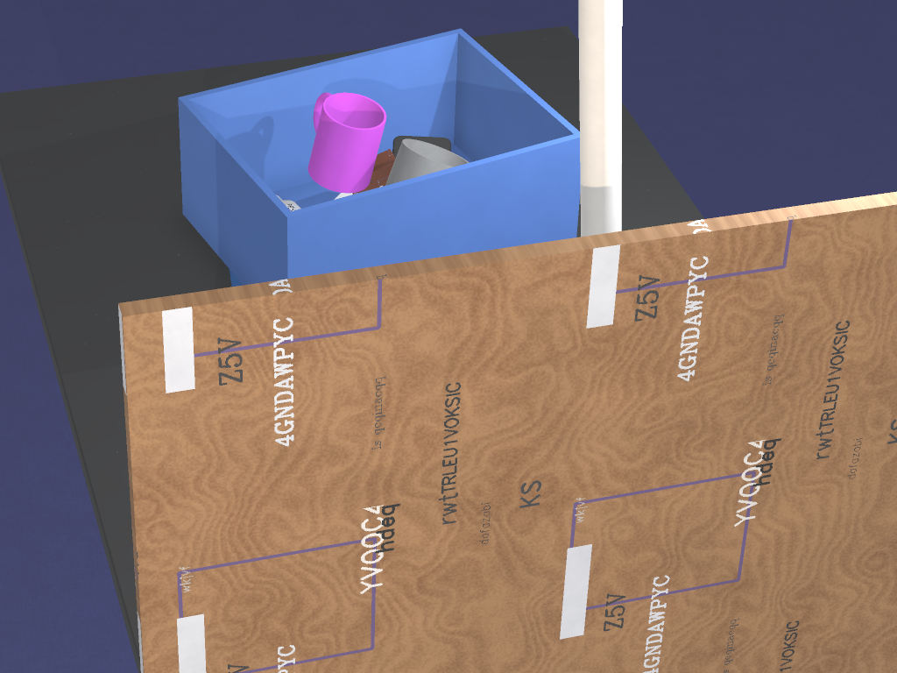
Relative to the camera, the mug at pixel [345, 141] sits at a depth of 2.8 meters.
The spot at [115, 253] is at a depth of 2.8 meters.
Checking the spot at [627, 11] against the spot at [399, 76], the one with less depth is the spot at [399, 76].
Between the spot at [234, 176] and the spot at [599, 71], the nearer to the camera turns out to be the spot at [599, 71].
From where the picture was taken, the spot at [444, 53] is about 3.0 meters away.
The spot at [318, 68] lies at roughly 2.9 meters from the camera.
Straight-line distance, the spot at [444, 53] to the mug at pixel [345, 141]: 0.3 meters.
